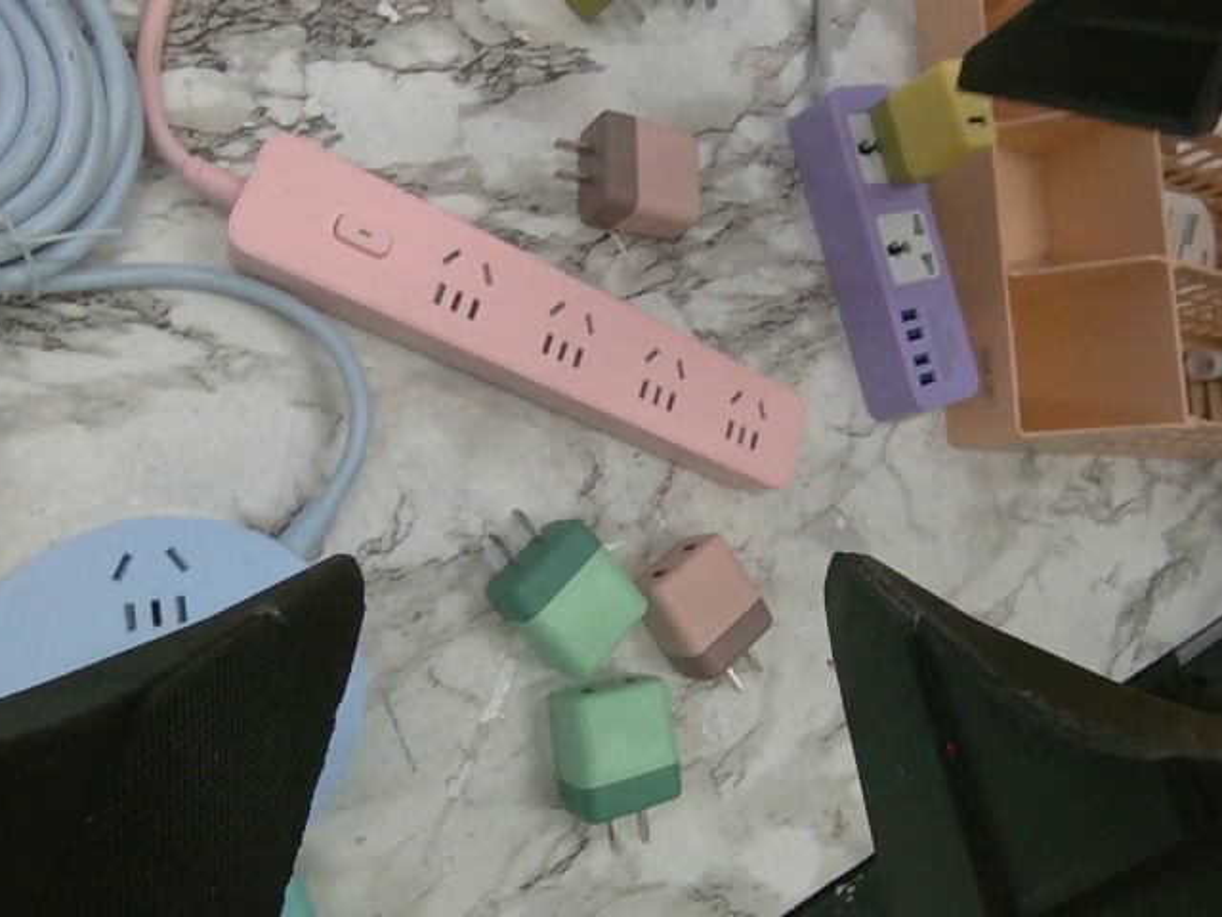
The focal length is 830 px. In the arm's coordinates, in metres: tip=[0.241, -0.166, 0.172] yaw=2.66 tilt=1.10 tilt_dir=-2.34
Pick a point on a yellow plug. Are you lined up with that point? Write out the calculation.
Yellow plug: at (932, 119)
Spot straight below the gripper: (383, 583)
Error right in the image: about 0.215 m
Error up in the image: about 0.202 m
Image right, in the arm's axes = (cos(yaw), sin(yaw)) = (cos(2.66), sin(2.66)) = (-0.886, 0.463)
Image up, in the arm's axes = (-sin(yaw), cos(yaw)) = (-0.463, -0.886)
Move = error right * image right + error up * image up = 0.215 * (-0.886, 0.463) + 0.202 * (-0.463, -0.886) = (-0.284, -0.079) m
Target = tip + move = (0.241, -0.166) + (-0.284, -0.079) = (-0.043, -0.245) m
Length of the move = sqrt((-0.284)^2 + (-0.079)^2) = 0.295 m
Lined up (within 0.02 m)? 0.295 >= 0.02, so no
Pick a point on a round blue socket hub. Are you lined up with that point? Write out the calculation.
Round blue socket hub: at (146, 574)
Spot straight below the gripper: (383, 583)
Error right in the image: about -0.073 m
Error up in the image: about 0.003 m
Image right, in the arm's axes = (cos(yaw), sin(yaw)) = (cos(2.66), sin(2.66)) = (-0.886, 0.463)
Image up, in the arm's axes = (-sin(yaw), cos(yaw)) = (-0.463, -0.886)
Move = error right * image right + error up * image up = -0.073 * (-0.886, 0.463) + 0.003 * (-0.463, -0.886) = (0.063, -0.036) m
Target = tip + move = (0.241, -0.166) + (0.063, -0.036) = (0.304, -0.202) m
Length of the move = sqrt(0.063^2 + (-0.036)^2) = 0.073 m
Lined up (within 0.02 m)? 0.073 >= 0.02, so no
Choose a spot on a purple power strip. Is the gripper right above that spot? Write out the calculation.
Purple power strip: at (871, 214)
Spot straight below the gripper: (383, 583)
Error right in the image: about 0.209 m
Error up in the image: about 0.170 m
Image right, in the arm's axes = (cos(yaw), sin(yaw)) = (cos(2.66), sin(2.66)) = (-0.886, 0.463)
Image up, in the arm's axes = (-sin(yaw), cos(yaw)) = (-0.463, -0.886)
Move = error right * image right + error up * image up = 0.209 * (-0.886, 0.463) + 0.170 * (-0.463, -0.886) = (-0.264, -0.054) m
Target = tip + move = (0.241, -0.166) + (-0.264, -0.054) = (-0.023, -0.220) m
Length of the move = sqrt((-0.264)^2 + (-0.054)^2) = 0.269 m
Lined up (within 0.02 m)? 0.269 >= 0.02, so no
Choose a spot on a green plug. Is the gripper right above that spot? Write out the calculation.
Green plug: at (617, 755)
Spot straight below the gripper: (383, 583)
Error right in the image: about 0.079 m
Error up in the image: about -0.061 m
Image right, in the arm's axes = (cos(yaw), sin(yaw)) = (cos(2.66), sin(2.66)) = (-0.886, 0.463)
Image up, in the arm's axes = (-sin(yaw), cos(yaw)) = (-0.463, -0.886)
Move = error right * image right + error up * image up = 0.079 * (-0.886, 0.463) + (-0.061) * (-0.463, -0.886) = (-0.042, 0.091) m
Target = tip + move = (0.241, -0.166) + (-0.042, 0.091) = (0.199, -0.075) m
Length of the move = sqrt((-0.042)^2 + 0.091^2) = 0.100 m
Lined up (within 0.02 m)? 0.100 >= 0.02, so no
